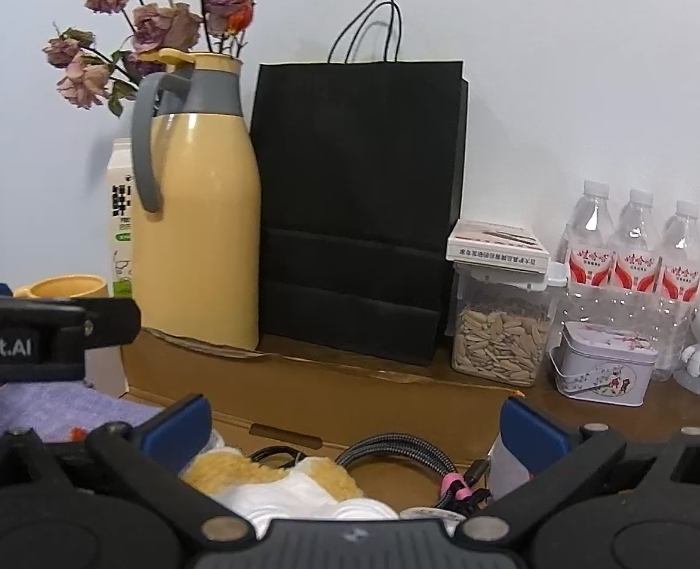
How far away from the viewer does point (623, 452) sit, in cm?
7.6 centimeters.

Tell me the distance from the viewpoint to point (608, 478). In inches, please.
2.9 inches.

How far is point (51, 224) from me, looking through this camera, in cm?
82.0 centimeters.

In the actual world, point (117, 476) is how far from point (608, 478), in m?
0.095 meters.

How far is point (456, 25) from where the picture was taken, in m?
0.489 meters.

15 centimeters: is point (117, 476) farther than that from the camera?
No.

